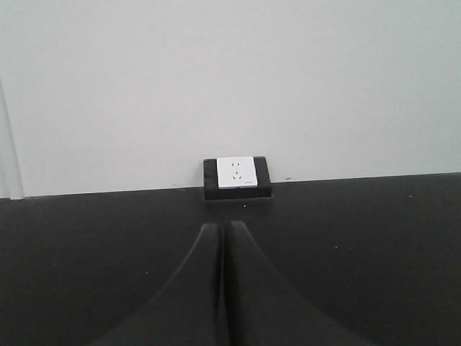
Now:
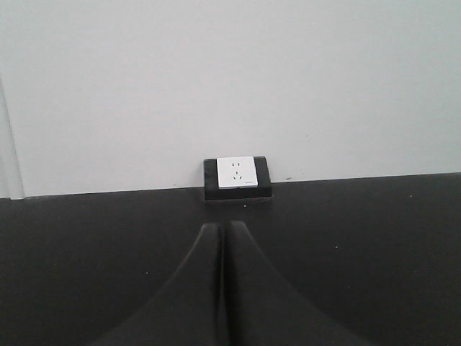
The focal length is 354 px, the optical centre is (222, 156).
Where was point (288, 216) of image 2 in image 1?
[288, 216]
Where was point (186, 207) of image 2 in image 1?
[185, 207]
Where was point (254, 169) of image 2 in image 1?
[254, 169]
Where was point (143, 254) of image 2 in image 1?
[143, 254]
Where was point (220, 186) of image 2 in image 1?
[220, 186]
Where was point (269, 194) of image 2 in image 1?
[269, 195]
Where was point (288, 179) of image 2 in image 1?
[288, 179]
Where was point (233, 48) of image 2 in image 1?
[233, 48]
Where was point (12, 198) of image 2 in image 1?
[12, 198]
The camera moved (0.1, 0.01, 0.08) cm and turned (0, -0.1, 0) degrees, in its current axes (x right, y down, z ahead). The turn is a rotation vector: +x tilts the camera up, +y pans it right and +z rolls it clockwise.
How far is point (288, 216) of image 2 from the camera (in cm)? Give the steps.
Match in image 1: (288, 216)
Lens distortion: small
Without the rotation = (288, 216) rotated by (0, 0.1, 0) degrees = (289, 216)
Shift in x = 289 − 288 = 1 px, too small to triangulate
Estimated depth ≈ 66.8 cm
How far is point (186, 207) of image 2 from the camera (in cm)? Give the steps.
Match in image 1: (185, 207)
Lens distortion: small
Without the rotation = (185, 207) rotated by (0, 0.1, 0) degrees = (186, 207)
Shift in x = 186 − 186 = 0 px, too small to triangulate
Estimated depth ≈ 72.4 cm
